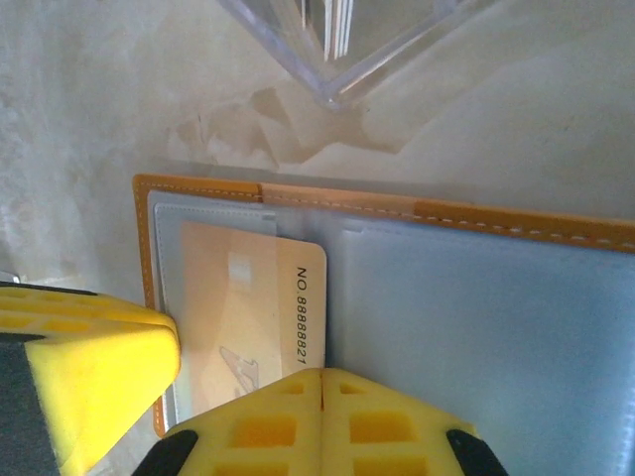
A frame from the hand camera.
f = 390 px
### how far should the hand go to the side and up or down to be in front of the pocket at (248, 297)
Roughly is fine.
Left 2 centimeters, up 1 centimeter.

### What distance along the pointing axis separates the jaws from the pocket at (248, 297)? Roughly is fine.
~2 centimeters.

